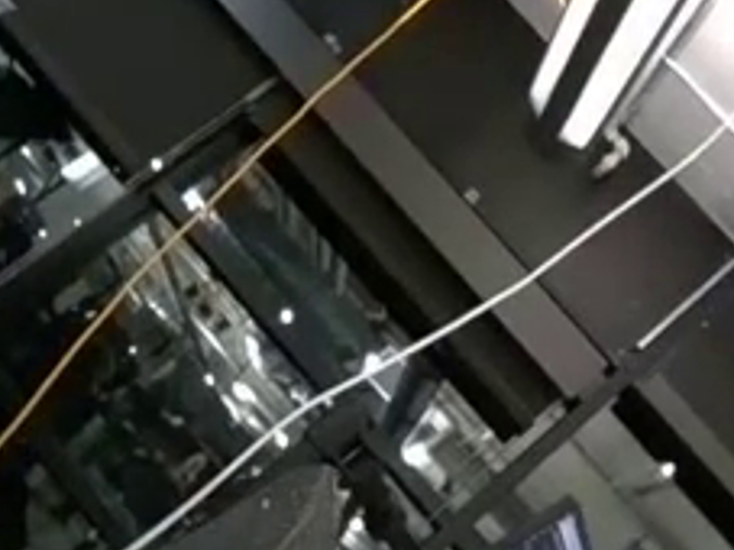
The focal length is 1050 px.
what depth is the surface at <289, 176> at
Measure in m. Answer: 3.68 metres
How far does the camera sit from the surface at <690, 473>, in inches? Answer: 140 inches
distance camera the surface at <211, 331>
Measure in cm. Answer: 363 centimetres
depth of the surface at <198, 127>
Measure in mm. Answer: 3625 millimetres
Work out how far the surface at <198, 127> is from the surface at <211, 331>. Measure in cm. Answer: 69 centimetres
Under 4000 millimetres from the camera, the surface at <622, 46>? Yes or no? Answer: yes
